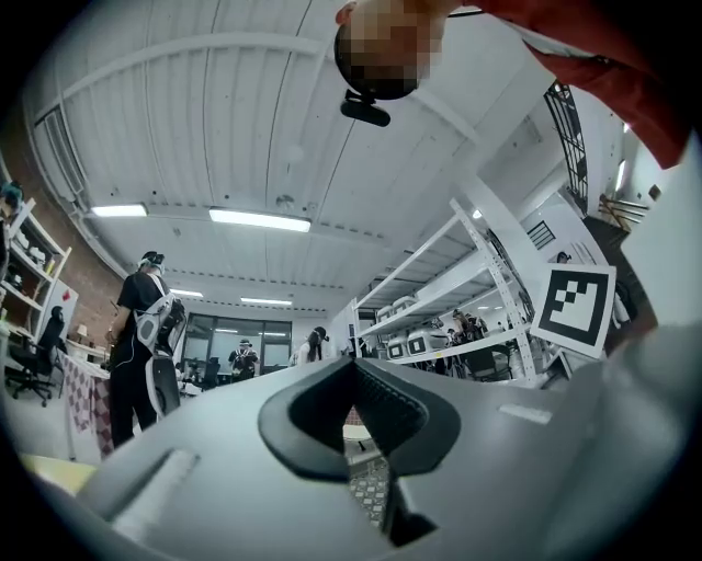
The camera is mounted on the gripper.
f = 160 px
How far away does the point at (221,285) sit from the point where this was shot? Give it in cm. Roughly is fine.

approximately 308 centimetres

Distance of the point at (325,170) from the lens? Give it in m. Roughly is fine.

approximately 1.57 metres

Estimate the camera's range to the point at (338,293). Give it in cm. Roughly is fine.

approximately 412 centimetres

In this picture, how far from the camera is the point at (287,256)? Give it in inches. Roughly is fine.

approximately 110 inches

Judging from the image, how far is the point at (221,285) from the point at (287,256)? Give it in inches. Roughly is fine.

approximately 71 inches

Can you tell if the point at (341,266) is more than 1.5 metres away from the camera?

yes

